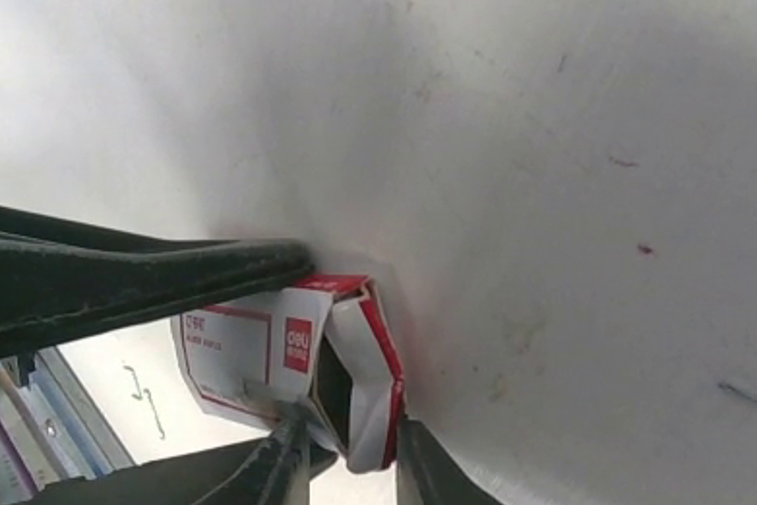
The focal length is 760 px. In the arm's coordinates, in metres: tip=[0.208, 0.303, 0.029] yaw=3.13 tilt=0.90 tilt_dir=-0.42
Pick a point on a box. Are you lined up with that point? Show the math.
Box: at (306, 345)
Spot straight below the gripper: (369, 421)
Gap right in the image ≈ -0.010 m
Gap up in the image ≈ 0.016 m
Image right, in the arm's axes = (cos(yaw), sin(yaw)) = (cos(3.13), sin(3.13)) = (-1.000, 0.012)
Image up, in the arm's axes = (-sin(yaw), cos(yaw)) = (-0.012, -1.000)
Move = gap right × image right + gap up × image up = -0.010 × (-1.000, 0.012) + 0.016 × (-0.012, -1.000) = (0.010, -0.016) m
Target = tip + move = (0.208, 0.303) + (0.010, -0.016) = (0.218, 0.287) m
Distance to move = √(0.010² + (-0.016)²) = 0.019 m
Lined up (within 0.02 m)? 0.019 < 0.02, so yes
